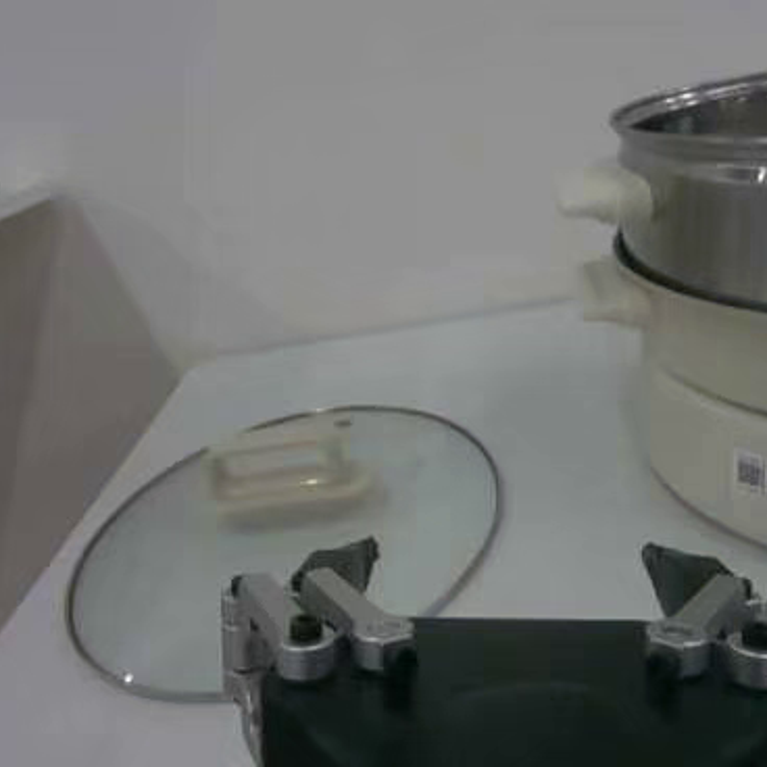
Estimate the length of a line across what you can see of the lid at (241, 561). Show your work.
True size ≈ 28.0 cm
Edge pixels: (68, 631), (490, 461)
Size in pixels = √((490 - 68)² + (631 - 461)²) = 455 px
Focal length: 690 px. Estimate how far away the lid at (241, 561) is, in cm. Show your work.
Depth = focal length × true size / size in pixels = 690 × 28.0 / 455 = 42.5 cm
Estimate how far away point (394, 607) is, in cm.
38.5
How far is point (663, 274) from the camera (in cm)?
34.9
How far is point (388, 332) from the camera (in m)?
0.730
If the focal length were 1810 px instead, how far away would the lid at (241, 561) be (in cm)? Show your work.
Depth = focal length × true size / size in pixels = 1810 × 28.0 / 455 = 111.4 cm
